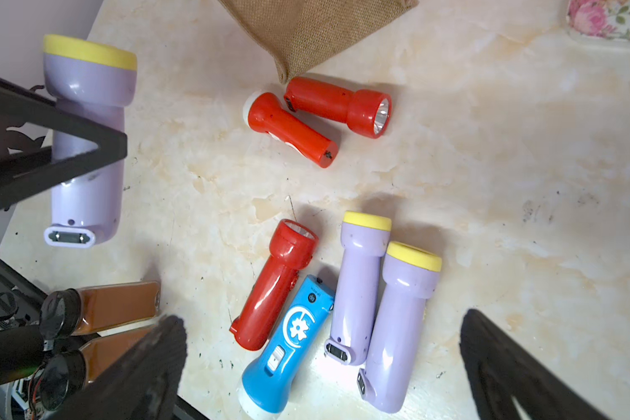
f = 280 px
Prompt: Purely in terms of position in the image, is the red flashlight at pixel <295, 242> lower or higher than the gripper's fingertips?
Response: In the image, the red flashlight at pixel <295, 242> appears higher than the gripper's fingertips.

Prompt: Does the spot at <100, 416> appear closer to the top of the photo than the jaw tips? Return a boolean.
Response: False.

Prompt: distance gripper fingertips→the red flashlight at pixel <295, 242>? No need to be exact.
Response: The fingertips are 18 cm from the red flashlight at pixel <295, 242>.

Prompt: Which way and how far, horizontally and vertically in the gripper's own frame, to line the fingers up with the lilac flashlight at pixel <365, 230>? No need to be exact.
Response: To line the gripper up with the lilac flashlight at pixel <365, 230> in its own frame, it should move 4 cm right and 7 cm down.

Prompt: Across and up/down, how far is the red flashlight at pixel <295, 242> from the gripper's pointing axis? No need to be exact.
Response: To line the gripper up with the red flashlight at pixel <295, 242> in its own frame, it should move 3 cm left and 9 cm down.

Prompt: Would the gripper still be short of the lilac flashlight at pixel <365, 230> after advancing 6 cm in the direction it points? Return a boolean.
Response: true

